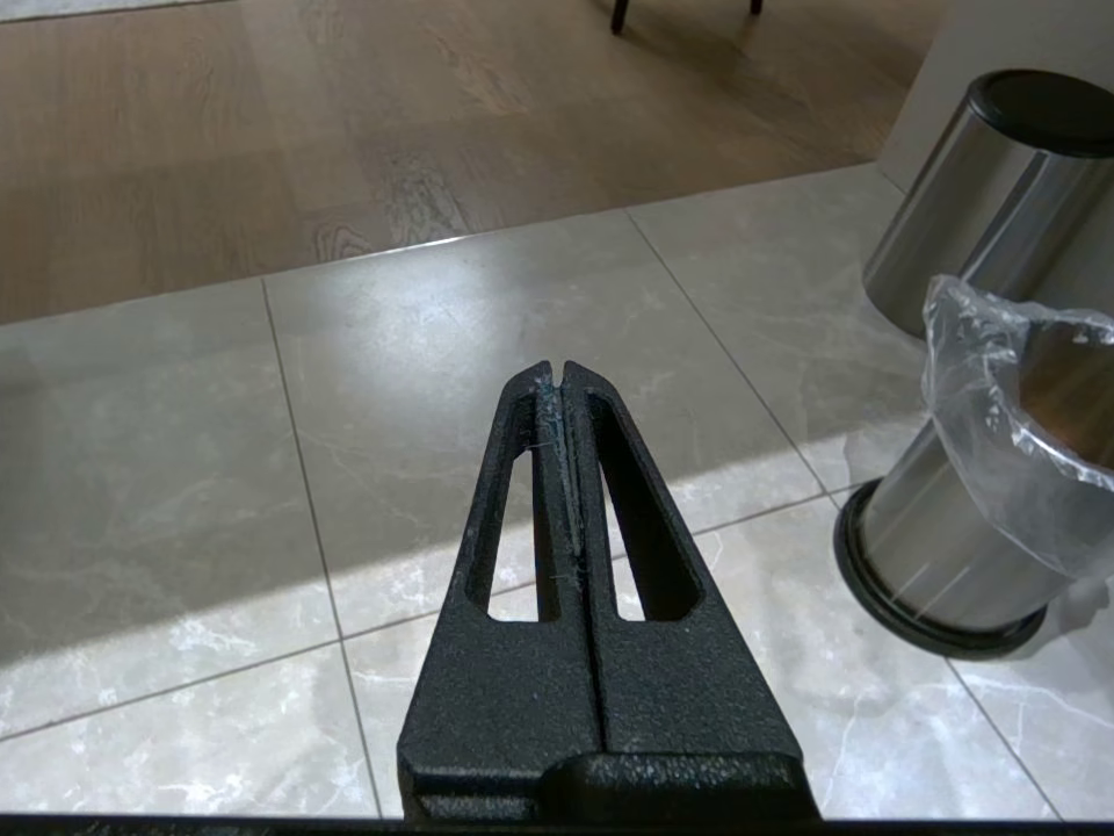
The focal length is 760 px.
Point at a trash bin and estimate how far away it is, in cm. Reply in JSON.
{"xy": [1041, 135], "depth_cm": 89.3}
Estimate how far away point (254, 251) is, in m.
1.232
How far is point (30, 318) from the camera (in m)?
1.115
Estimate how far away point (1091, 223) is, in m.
1.039
